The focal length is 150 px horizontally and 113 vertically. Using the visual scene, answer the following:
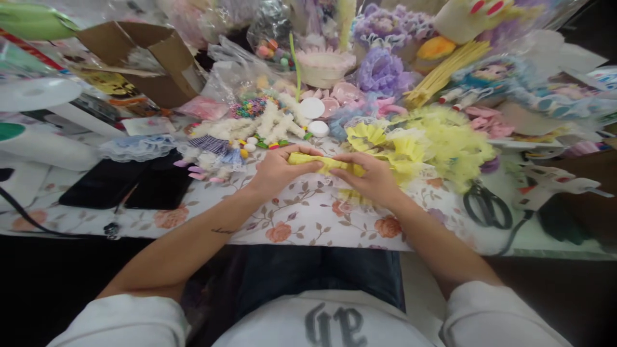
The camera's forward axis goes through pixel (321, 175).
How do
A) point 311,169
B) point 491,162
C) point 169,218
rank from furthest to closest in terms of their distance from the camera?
point 491,162
point 169,218
point 311,169

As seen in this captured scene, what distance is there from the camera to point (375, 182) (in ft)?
0.684

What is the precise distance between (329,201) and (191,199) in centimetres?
23.7

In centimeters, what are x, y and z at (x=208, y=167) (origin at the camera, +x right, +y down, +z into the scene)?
(-19.7, -1.8, 26.6)

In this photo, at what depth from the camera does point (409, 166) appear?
28.0 centimetres

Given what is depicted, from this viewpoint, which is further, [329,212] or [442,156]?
[442,156]

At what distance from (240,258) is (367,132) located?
55.5 cm

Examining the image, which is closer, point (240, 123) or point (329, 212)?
point (329, 212)

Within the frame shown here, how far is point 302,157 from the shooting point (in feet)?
0.723

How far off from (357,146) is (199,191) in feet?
1.021

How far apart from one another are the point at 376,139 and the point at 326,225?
0.242 meters

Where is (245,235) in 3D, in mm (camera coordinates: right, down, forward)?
(-121, 129, 244)

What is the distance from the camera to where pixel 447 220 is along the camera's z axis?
0.299 metres

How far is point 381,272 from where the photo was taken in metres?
0.371

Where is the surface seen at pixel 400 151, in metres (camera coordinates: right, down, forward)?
(0.142, -0.056, 0.274)

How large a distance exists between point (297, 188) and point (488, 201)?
405mm

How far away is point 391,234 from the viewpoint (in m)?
0.265

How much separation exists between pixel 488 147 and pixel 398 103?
0.713 feet

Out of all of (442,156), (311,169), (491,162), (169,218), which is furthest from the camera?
(491,162)

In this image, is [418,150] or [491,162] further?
[491,162]

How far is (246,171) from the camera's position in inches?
10.80

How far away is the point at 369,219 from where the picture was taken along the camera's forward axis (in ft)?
0.886

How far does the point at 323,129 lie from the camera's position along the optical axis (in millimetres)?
355
